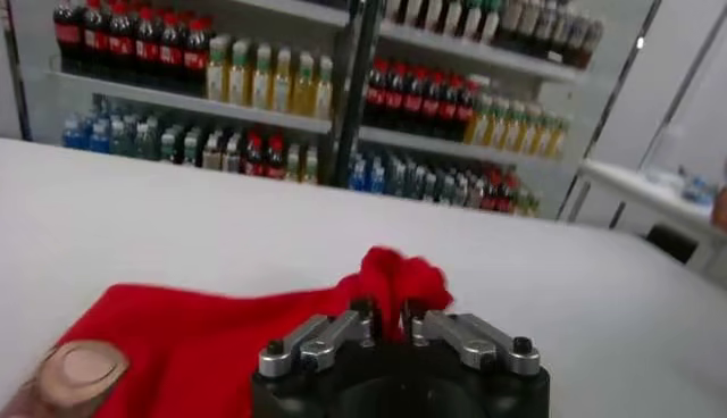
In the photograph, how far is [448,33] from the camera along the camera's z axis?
1.289m

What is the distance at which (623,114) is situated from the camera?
213.8 cm

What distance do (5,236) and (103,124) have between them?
1033 millimetres

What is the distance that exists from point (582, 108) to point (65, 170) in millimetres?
1640

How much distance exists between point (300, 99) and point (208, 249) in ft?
3.199

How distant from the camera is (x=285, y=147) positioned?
1.461m

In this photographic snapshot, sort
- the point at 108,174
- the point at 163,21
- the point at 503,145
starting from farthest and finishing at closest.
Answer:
1. the point at 503,145
2. the point at 163,21
3. the point at 108,174

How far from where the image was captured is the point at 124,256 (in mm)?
365

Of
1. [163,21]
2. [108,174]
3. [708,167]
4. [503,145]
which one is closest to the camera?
[108,174]

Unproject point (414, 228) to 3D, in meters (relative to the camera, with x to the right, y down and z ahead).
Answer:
(0.072, 0.025, 0.575)

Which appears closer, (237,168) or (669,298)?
(669,298)

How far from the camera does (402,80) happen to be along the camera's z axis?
1.328m

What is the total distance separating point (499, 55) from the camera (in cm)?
131.1

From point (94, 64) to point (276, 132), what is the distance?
1.964ft

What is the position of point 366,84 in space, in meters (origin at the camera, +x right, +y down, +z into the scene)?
(-0.002, -0.412, 1.203)

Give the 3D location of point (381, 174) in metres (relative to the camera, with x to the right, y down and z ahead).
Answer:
(0.054, -0.146, 1.434)

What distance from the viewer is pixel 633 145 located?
224.8 centimetres

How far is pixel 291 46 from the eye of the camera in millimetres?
1424

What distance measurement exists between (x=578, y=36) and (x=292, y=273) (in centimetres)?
146.0

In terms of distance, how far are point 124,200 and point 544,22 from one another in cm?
143.4

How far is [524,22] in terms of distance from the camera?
1.308 metres

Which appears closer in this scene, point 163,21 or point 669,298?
point 669,298

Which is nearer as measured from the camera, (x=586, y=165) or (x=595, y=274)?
(x=595, y=274)
